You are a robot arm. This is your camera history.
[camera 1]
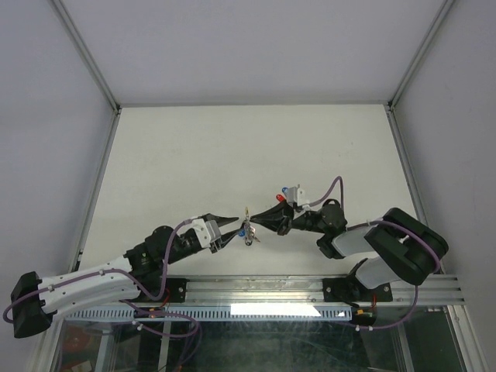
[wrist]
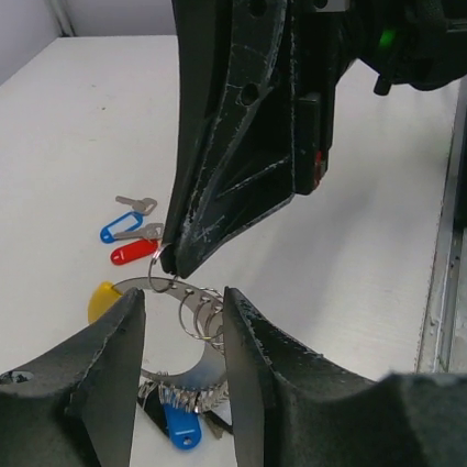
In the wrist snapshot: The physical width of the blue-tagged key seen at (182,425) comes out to 2.2 centimetres.
